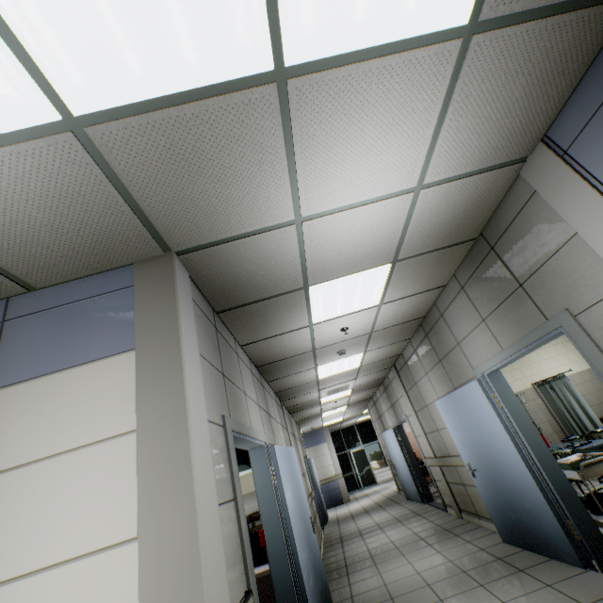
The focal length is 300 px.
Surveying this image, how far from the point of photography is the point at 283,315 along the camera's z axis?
142 inches

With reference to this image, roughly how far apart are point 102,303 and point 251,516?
1124 centimetres

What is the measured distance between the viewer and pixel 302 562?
3.38 m

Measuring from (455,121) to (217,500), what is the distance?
2767 millimetres

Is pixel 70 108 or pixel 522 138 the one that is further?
pixel 522 138

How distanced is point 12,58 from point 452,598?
18.3ft

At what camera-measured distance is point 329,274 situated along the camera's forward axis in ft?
10.3

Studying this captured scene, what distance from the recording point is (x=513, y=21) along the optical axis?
1568 mm

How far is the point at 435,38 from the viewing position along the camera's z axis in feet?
5.03

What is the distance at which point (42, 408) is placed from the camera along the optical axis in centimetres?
179

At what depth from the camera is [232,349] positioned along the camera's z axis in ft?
11.4

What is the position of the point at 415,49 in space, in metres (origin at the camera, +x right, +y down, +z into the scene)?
(0.58, -1.29, 1.54)

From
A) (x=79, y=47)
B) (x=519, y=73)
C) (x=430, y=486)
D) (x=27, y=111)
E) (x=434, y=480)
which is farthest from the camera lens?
(x=430, y=486)

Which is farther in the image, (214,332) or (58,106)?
(214,332)

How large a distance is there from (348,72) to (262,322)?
8.62 feet

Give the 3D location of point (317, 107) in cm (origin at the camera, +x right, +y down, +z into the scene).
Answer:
(9, -106, 165)

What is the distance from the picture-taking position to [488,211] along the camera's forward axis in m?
2.97

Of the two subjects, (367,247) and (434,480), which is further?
(434,480)

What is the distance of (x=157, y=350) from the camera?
1.88 m

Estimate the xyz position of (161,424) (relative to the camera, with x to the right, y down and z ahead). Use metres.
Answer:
(-0.77, 0.68, 1.67)

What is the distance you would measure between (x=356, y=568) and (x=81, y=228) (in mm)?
6538

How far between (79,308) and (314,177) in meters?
1.87

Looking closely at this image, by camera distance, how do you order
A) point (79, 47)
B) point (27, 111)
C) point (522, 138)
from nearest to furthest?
1. point (79, 47)
2. point (27, 111)
3. point (522, 138)
